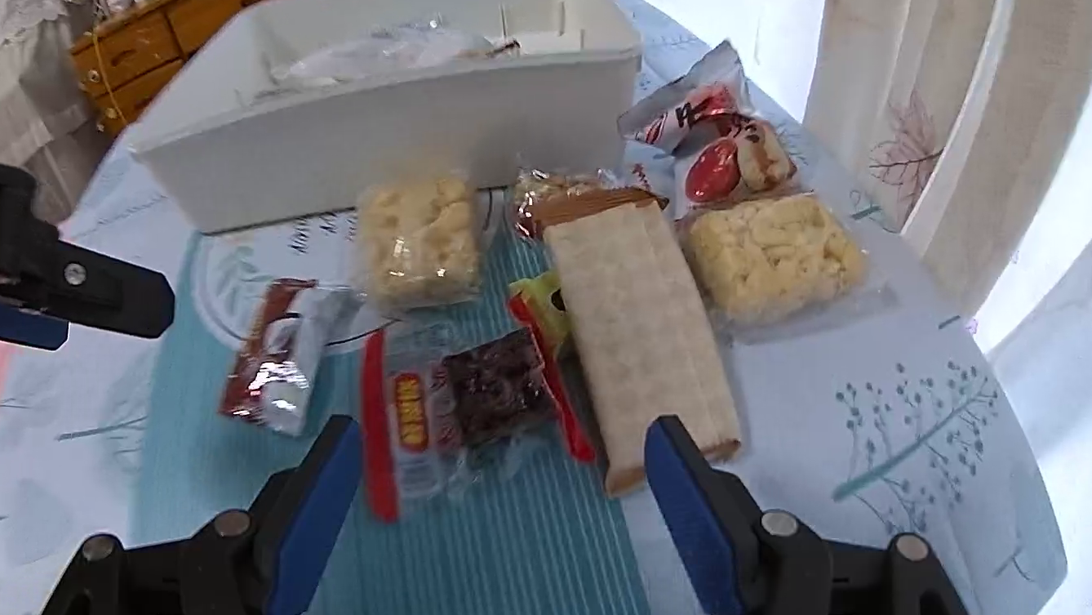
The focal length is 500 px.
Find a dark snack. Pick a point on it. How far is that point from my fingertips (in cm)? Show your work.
Where the fingertips would meet: pixel (507, 428), depth ≈ 12.9 cm
Dark snack: pixel (470, 390), depth ≈ 19.7 cm
Ahead = object depth - fingertip depth = 19.7 - 12.9 = 6.8 cm
Right of the fingertips ≈ -1.4 cm
Down from the fingertips ≈ 0.3 cm
Distance = sqrt(ahead^2 + right^2 + down^2) = sqrt(6.8^2 + (-1.4)^2 + 0.3^2) = 6.9 cm
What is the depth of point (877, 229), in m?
0.25
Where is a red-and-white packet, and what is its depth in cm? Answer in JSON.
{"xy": [715, 137], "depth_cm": 24.7}
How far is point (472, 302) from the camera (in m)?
0.25
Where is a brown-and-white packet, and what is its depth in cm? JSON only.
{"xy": [278, 362], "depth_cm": 21.9}
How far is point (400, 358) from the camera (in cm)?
22.1
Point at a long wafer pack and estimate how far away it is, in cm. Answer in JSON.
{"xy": [637, 333], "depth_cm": 19.5}
